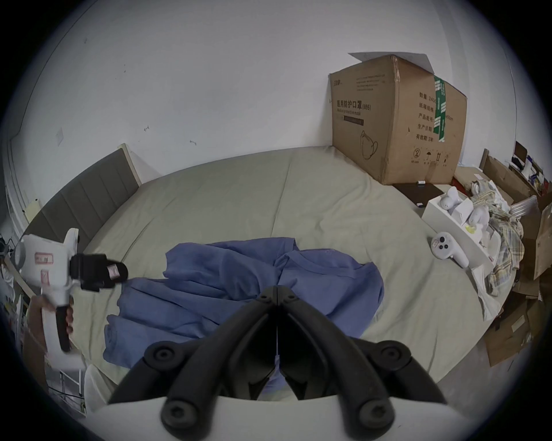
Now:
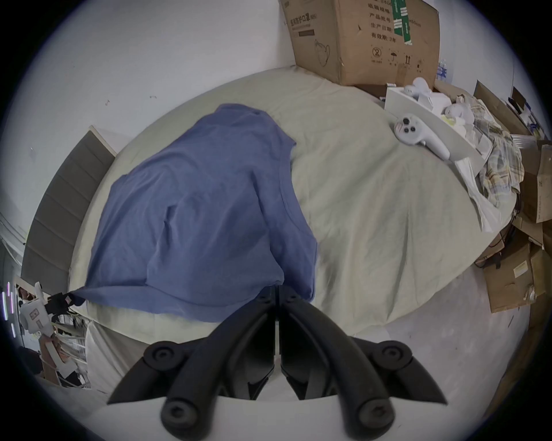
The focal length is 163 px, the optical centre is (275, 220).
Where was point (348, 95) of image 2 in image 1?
[391, 200]
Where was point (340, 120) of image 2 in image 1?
[392, 236]
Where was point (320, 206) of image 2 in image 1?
[385, 327]
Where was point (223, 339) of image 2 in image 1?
on the gripper
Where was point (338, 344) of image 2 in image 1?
on the gripper
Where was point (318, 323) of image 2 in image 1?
on the gripper
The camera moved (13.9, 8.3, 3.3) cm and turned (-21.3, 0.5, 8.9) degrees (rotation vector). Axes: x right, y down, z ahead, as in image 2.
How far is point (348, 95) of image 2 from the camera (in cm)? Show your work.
Match in image 1: (391, 200)
Lens distortion: too large to triangulate
Depth by eye ≈ 35.3 cm
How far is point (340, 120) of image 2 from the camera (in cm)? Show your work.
Match in image 1: (392, 236)
Lens distortion: too large to triangulate
Depth by eye ≈ 28.8 cm
